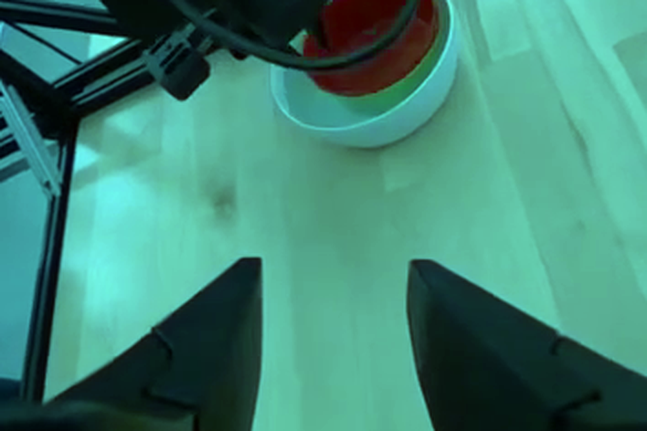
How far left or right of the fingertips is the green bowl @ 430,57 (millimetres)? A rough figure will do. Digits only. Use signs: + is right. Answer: 99
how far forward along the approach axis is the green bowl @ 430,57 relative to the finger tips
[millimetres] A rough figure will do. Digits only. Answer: 363
